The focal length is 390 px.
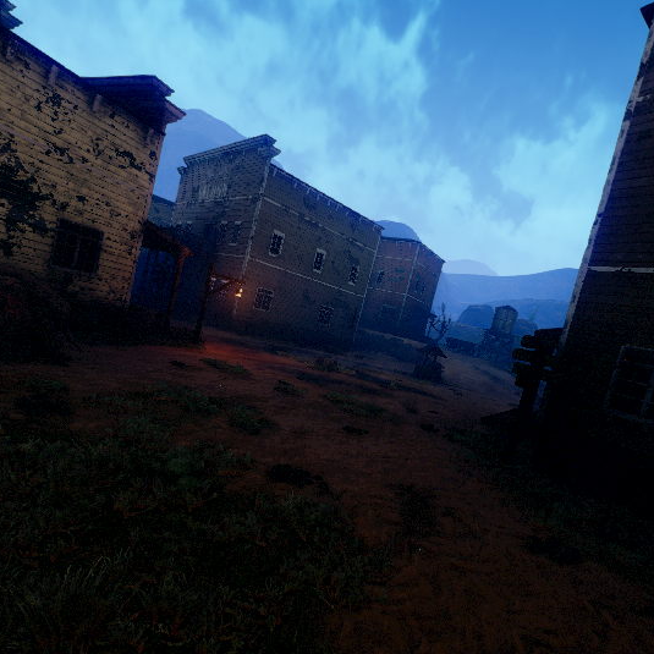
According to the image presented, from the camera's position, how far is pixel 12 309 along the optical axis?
330 inches

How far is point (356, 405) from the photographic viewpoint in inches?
460

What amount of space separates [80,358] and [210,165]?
26516 millimetres

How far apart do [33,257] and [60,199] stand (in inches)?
72.1

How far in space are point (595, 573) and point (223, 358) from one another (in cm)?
1248

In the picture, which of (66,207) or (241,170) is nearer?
(66,207)

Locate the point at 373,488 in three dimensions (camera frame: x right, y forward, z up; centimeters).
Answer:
(71, 577, -246)

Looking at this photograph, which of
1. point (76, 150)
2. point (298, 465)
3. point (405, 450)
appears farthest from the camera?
point (76, 150)

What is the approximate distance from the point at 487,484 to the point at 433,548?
3.20 metres

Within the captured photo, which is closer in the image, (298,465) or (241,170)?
(298,465)

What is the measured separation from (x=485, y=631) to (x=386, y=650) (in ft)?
3.35

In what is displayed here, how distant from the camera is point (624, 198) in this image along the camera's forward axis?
8.95 m

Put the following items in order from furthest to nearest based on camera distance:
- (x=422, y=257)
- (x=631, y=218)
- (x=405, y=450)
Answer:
(x=422, y=257), (x=631, y=218), (x=405, y=450)

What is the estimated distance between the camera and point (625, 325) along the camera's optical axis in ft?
27.4

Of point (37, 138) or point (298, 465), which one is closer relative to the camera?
point (298, 465)

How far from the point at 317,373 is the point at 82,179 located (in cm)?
1036

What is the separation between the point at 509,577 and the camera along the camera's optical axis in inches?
162

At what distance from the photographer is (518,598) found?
376 cm

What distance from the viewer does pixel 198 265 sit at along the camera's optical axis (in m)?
31.1

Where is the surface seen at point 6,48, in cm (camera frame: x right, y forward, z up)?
(-771, 1026, 670)

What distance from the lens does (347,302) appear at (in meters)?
33.2

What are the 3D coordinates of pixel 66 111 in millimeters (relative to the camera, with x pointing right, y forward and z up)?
(-7231, 11650, 5963)

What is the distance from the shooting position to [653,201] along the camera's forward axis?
332 inches
